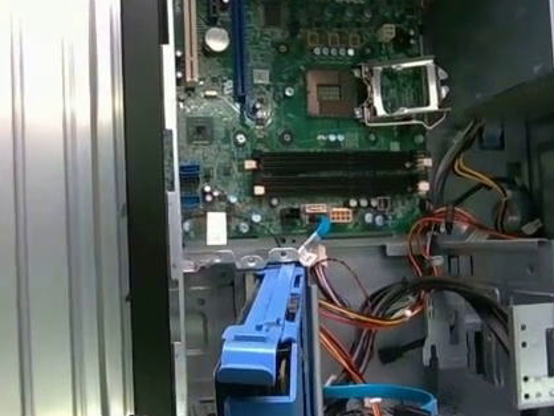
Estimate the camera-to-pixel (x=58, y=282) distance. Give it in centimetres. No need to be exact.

40

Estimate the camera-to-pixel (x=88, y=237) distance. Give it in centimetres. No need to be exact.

41

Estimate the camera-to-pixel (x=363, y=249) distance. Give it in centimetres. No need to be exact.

46

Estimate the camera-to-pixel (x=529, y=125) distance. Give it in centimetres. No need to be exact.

50

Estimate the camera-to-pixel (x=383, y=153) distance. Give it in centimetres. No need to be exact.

45

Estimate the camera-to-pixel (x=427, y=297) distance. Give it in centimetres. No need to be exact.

41

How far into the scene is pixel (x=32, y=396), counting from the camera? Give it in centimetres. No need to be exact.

39

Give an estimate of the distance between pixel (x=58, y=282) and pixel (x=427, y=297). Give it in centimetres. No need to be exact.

29

